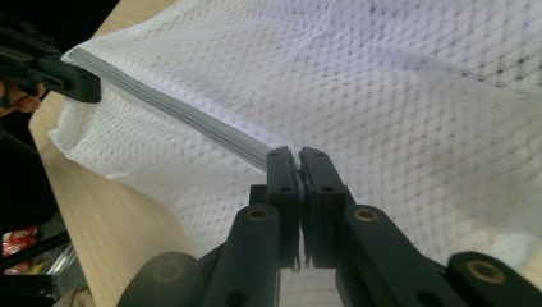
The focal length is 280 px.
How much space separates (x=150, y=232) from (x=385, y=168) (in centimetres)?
17.9

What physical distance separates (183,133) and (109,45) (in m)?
0.079

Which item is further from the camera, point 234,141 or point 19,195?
point 19,195

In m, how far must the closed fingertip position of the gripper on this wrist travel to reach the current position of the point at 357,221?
0.051

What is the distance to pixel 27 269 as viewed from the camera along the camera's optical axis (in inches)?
51.80

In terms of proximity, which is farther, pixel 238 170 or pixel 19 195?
pixel 19 195

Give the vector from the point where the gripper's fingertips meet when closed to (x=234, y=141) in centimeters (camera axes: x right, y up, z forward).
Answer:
(-2.5, 1.2, 1.1)

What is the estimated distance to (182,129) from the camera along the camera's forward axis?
0.146 m

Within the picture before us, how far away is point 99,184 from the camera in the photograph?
0.269m

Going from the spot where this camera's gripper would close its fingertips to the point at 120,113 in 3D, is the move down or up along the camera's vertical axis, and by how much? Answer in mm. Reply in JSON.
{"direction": "up", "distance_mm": 31}

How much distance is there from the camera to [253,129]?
11.8 centimetres

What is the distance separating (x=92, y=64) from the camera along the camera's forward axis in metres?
0.159

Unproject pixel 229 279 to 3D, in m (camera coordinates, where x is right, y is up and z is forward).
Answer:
(-0.007, -0.023, 0.050)

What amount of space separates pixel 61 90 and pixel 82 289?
1.020ft

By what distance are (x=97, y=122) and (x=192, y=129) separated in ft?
0.253

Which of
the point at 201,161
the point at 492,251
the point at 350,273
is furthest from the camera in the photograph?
the point at 201,161

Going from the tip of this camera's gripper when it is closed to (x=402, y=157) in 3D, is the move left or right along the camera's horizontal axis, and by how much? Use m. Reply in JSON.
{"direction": "right", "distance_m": 0.059}

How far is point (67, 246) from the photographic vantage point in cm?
133.3

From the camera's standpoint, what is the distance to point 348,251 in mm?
66

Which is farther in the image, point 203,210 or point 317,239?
point 203,210

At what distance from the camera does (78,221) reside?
264 mm

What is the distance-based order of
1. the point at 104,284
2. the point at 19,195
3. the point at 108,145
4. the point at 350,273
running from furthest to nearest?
the point at 19,195
the point at 104,284
the point at 108,145
the point at 350,273

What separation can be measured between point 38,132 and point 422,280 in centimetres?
47.3

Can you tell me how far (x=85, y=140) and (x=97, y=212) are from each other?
0.110m

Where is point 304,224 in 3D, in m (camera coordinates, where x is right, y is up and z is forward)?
(0.010, -0.020, 0.079)

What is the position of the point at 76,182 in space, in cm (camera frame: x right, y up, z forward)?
(-20.4, -3.1, 28.9)

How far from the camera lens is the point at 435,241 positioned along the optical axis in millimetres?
126
